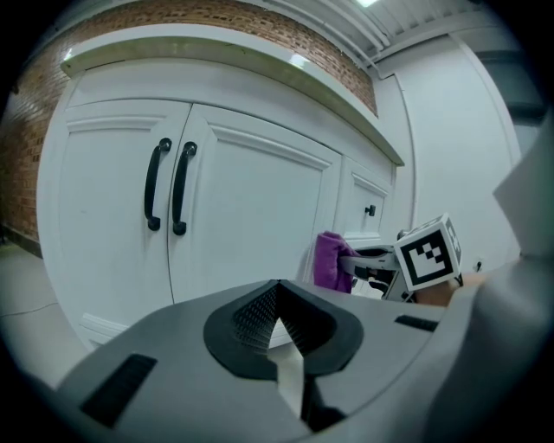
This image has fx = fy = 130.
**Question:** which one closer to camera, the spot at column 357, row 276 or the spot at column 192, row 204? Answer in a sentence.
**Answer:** Looking at the spot at column 357, row 276 and the spot at column 192, row 204, the camera sits closer to the spot at column 192, row 204.

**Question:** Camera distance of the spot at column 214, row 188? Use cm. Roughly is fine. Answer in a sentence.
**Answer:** In this image, the depth of the spot at column 214, row 188 is roughly 16 centimeters.

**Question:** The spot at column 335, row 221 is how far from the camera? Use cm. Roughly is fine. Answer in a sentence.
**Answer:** The spot at column 335, row 221 lies at roughly 26 centimeters from the camera.

